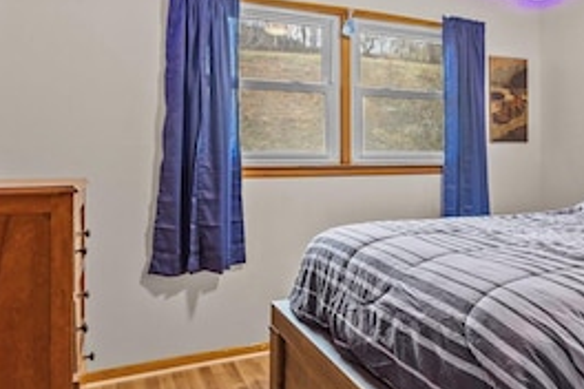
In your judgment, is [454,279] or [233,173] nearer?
[454,279]

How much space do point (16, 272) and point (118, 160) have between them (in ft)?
5.30

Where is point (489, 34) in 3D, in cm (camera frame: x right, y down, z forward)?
(148, -120, 392)

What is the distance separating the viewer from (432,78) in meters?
3.80

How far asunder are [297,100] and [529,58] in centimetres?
190

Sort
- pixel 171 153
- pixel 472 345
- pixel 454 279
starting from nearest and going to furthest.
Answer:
pixel 472 345 < pixel 454 279 < pixel 171 153

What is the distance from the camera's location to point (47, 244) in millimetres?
1700

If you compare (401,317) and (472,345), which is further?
(401,317)

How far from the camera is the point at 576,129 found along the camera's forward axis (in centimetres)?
374

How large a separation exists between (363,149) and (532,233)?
168cm

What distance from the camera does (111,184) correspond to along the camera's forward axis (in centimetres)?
325

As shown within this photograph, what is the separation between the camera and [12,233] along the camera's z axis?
1.68 m

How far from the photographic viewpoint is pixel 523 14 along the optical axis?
400 cm

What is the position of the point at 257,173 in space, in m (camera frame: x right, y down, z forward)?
(-0.16, -0.14, 3.48)

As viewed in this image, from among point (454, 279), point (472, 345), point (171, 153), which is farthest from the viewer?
point (171, 153)

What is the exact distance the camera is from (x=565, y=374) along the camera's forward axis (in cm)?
111

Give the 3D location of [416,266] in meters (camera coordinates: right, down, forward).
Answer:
(0.39, 0.22, 1.71)

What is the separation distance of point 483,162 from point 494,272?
249 centimetres

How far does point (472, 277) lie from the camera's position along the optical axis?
4.91 feet

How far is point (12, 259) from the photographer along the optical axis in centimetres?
168

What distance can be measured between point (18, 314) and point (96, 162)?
1617mm

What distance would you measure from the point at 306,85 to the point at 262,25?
45 centimetres

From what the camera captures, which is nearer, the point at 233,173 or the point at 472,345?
the point at 472,345
